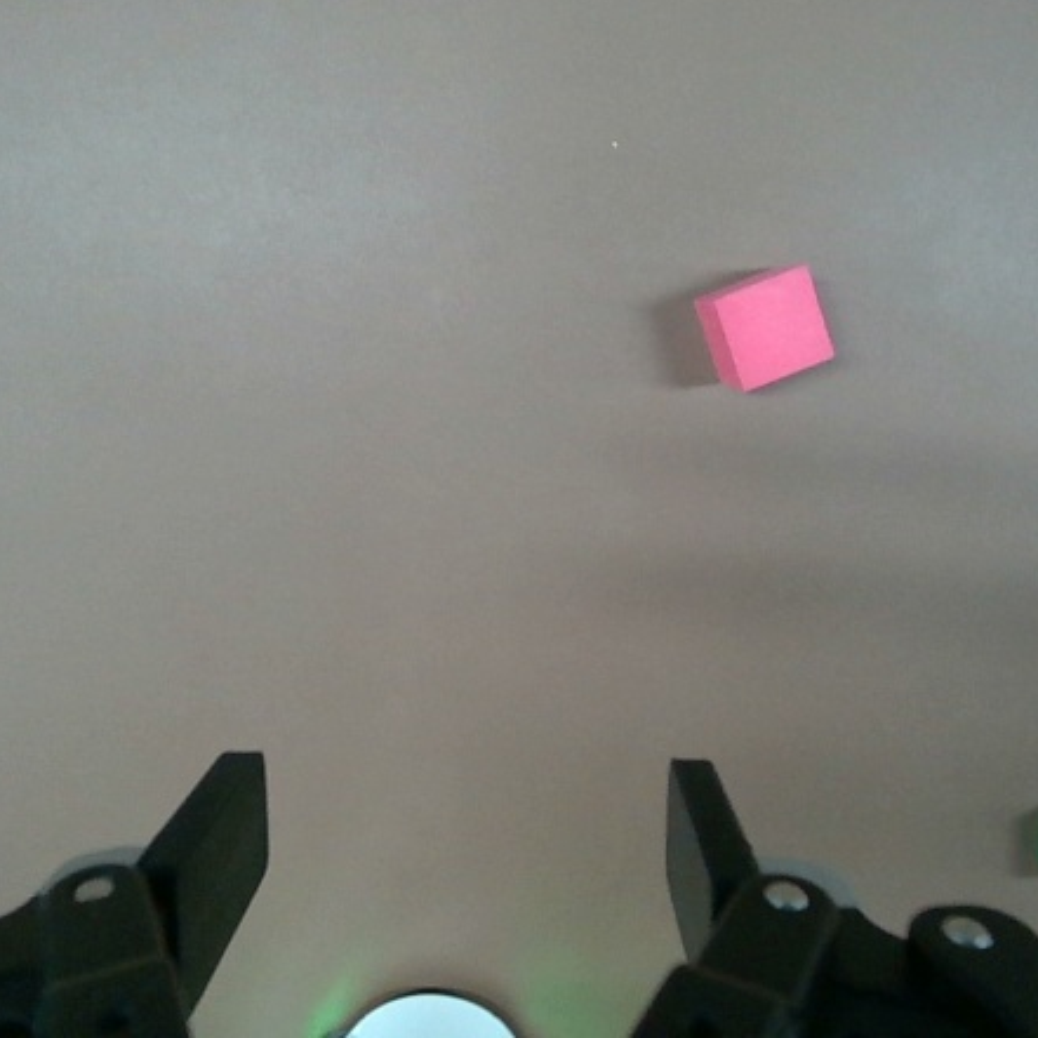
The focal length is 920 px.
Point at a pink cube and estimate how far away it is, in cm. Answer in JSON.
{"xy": [763, 321], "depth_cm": 54.7}
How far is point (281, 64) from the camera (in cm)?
56.8
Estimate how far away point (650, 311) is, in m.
0.602
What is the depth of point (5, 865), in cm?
67.4
